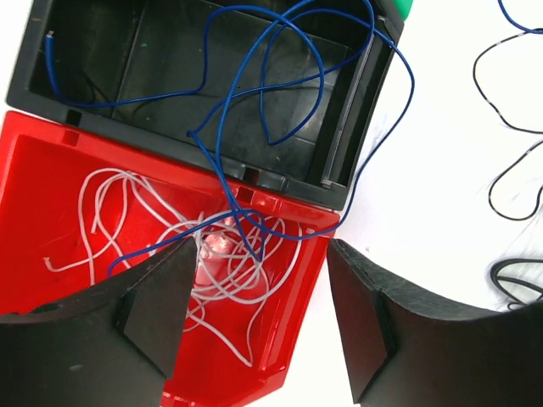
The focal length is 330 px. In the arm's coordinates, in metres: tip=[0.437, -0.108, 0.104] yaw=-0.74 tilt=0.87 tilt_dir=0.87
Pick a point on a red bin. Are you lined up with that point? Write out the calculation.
Red bin: at (42, 178)
Spot straight below the gripper: (268, 233)
Error right in the image ≈ -0.126 m
Error up in the image ≈ 0.034 m
Image right, in the arm's axes = (cos(yaw), sin(yaw)) = (cos(-0.74), sin(-0.74)) = (0.738, -0.674)
Image up, in the arm's axes = (-sin(yaw), cos(yaw)) = (0.674, 0.738)
Move = error right × image right + error up × image up = -0.126 × (0.738, -0.674) + 0.034 × (0.674, 0.738) = (-0.070, 0.110) m
Target = tip + move = (0.437, -0.108) + (-0.070, 0.110) = (0.367, 0.002) m
Length of the move = √((-0.070)² + 0.110²) = 0.130 m
Lined up (within 0.02 m)? 0.130 ≥ 0.02, so no
